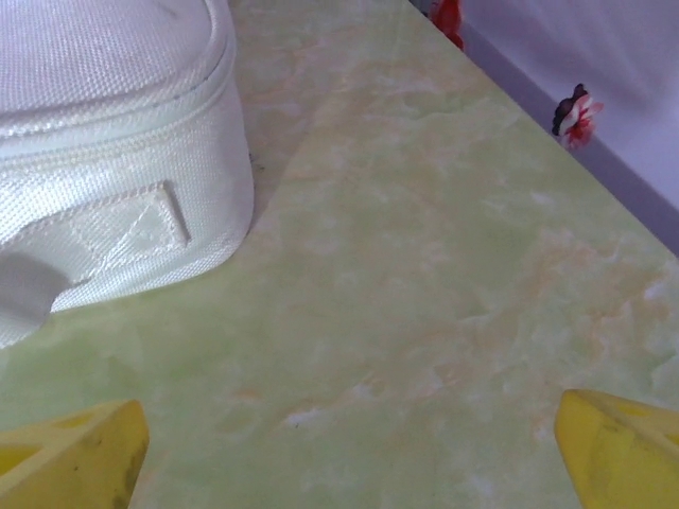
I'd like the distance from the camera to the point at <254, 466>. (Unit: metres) I'd estimate 0.146 m.
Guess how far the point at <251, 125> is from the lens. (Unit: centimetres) It's 25.2 cm away.
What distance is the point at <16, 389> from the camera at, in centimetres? Depth: 15.3 cm.
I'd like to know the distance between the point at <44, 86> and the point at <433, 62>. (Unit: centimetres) roughly 27.3 cm
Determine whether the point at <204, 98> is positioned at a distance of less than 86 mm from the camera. no
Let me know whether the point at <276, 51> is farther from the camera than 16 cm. yes
